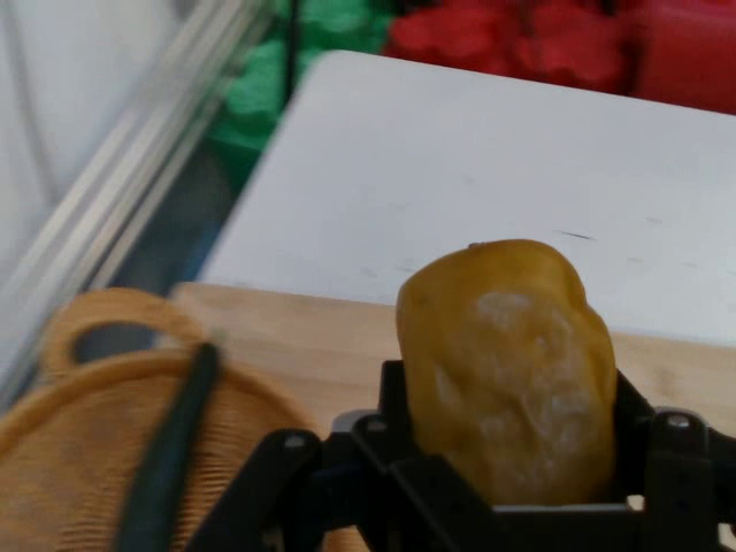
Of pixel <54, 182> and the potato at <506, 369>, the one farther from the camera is pixel <54, 182>.
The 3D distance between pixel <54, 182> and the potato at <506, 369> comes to 0.66 m.
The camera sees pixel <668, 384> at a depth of 0.49 m.
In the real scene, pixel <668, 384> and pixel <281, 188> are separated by 0.37 m, point to point.
